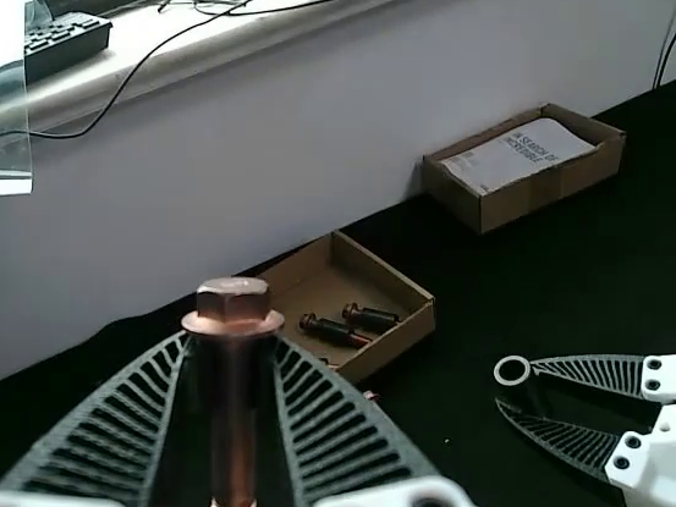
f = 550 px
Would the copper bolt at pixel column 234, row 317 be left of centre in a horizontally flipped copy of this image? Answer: no
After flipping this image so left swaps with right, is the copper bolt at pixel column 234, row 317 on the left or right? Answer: right
